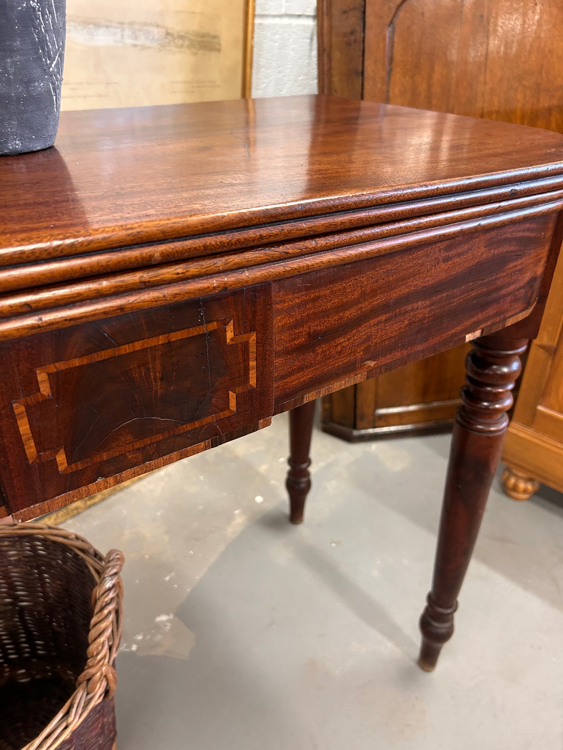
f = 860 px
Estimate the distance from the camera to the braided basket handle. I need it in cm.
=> 95.6 cm
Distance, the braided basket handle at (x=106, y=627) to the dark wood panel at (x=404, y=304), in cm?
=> 48.4 cm
